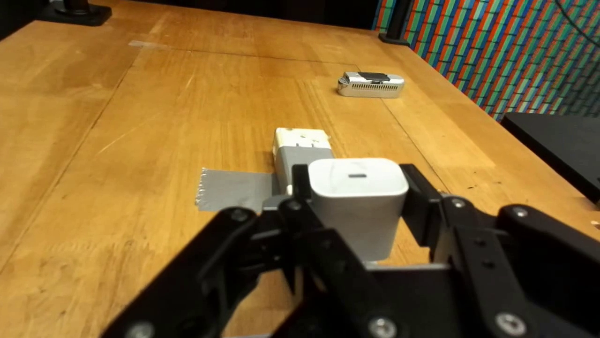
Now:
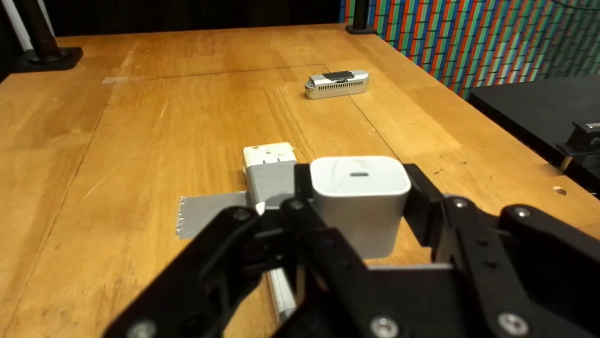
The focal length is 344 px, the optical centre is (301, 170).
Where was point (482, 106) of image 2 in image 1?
[515, 130]
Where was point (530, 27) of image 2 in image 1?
[554, 68]
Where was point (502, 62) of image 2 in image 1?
[521, 99]
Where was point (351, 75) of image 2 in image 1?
[387, 78]
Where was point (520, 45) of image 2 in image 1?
[542, 85]
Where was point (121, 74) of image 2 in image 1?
[149, 40]
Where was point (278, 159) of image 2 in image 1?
[312, 145]
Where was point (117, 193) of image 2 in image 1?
[135, 153]
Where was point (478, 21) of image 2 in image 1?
[505, 54]
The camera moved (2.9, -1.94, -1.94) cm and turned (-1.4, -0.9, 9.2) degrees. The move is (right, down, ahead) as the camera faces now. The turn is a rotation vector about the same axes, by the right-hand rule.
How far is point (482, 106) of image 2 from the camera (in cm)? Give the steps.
Match in image 1: (515, 130)
Lens distortion: small
Without the rotation = (515, 130) rotated by (1.4, 0.9, -9.2) degrees = (514, 86)
Parallax in x = 514 − 482 = 32 px
Pixels from centre = 514 − 301 = 213 px
Depth = (focal length × move right − pixels from centre × move ahead) / parallax = (344 × 2.9 − 213 × (-1.94)) / 32 = (997.6 − (-413.22)) / 32 = 1410.82 / 32 = 44.1 cm
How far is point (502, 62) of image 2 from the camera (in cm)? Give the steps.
Match in image 1: (521, 99)
Lens distortion: small
Without the rotation = (521, 99) rotated by (1.4, 0.9, -9.2) degrees = (515, 54)
Parallax in x = 515 − 502 = 13 px
Pixels from centre = 515 − 301 = 214 px
Depth = (focal length × move right − pixels from centre × move ahead) / parallax = (344 × 2.9 − 214 × (-1.94)) / 13 = (997.6 − (-415.16)) / 13 = 1412.76 / 13 = 108.7 cm
